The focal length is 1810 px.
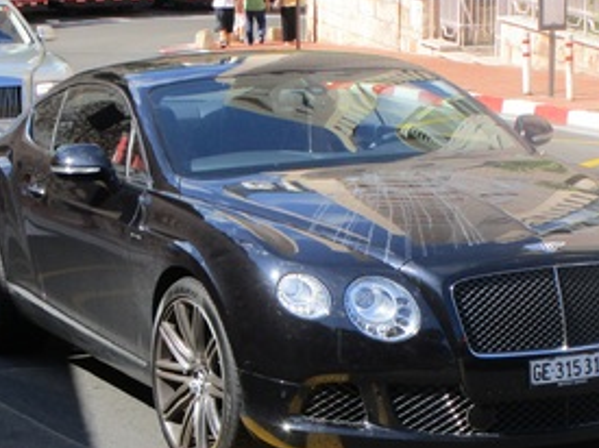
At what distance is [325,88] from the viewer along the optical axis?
817 centimetres

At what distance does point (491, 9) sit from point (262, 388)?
89.2ft

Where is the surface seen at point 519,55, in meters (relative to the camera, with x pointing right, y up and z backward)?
(3.66, 2.81, -30.36)

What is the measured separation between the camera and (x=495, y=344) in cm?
636

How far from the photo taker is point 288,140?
7.84m

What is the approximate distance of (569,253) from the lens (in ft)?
21.3

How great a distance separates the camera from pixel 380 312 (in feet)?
20.9

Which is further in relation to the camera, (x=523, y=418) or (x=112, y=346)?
(x=112, y=346)

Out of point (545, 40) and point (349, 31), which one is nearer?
point (545, 40)

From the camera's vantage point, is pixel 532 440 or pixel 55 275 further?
pixel 55 275

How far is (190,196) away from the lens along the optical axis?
7.28m

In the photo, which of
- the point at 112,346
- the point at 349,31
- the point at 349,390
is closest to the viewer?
the point at 349,390

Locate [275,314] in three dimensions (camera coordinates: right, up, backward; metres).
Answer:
(-0.09, -0.32, -6.43)

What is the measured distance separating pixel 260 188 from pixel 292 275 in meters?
0.89

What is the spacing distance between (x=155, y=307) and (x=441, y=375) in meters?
1.52

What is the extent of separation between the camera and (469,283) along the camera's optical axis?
20.9 ft

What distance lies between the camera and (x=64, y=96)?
896 cm

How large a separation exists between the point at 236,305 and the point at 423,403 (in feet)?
2.55

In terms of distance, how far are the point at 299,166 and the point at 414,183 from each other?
0.61m

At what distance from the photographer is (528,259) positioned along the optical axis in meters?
6.42

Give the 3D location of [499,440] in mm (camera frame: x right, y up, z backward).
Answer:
(705, -763, -6387)

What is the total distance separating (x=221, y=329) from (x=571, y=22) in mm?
23190

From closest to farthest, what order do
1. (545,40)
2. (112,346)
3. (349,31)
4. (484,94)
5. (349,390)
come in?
(349,390) < (112,346) < (484,94) < (545,40) < (349,31)
